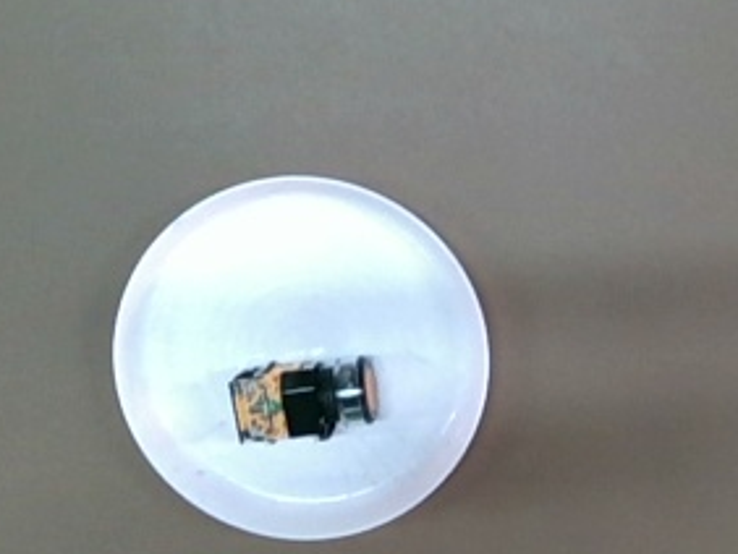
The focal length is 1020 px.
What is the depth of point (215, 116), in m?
0.497
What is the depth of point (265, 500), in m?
0.525
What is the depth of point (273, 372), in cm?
49.7
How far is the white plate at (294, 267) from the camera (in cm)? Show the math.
Actual size ≈ 18.5 cm
Edges: (113, 359), (488, 359)
Apparent size = 488 - 113 = 375 px
Depth = focal length × actual size / apparent size = 1020 × 18.5 / 375 = 50.3 cm
